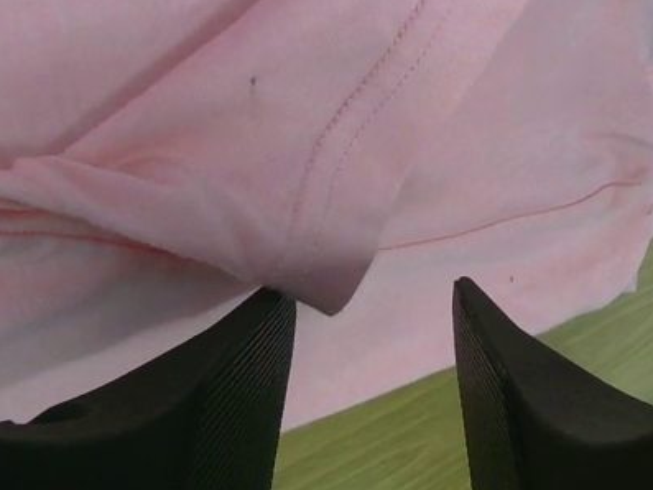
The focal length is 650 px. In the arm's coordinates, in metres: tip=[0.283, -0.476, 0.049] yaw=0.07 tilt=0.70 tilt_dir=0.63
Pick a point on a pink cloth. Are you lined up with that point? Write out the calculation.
Pink cloth: pixel (196, 60)
Spot straight below the gripper: (358, 272)
Error right in the image ≈ -0.024 m
Error up in the image ≈ 0.051 m
Image right, in the arm's axes = (cos(yaw), sin(yaw)) = (cos(0.07), sin(0.07)) = (0.998, 0.070)
Image up, in the arm's axes = (-sin(yaw), cos(yaw)) = (-0.070, 0.998)
Move = error right × image right + error up × image up = -0.024 × (0.998, 0.070) + 0.051 × (-0.070, 0.998) = (-0.028, 0.049) m
Target = tip + move = (0.283, -0.476) + (-0.028, 0.049) = (0.255, -0.427) m
Distance to move = √((-0.028)² + 0.049²) = 0.056 m
Lined up (within 0.02 m)? 0.056 ≥ 0.02, so no
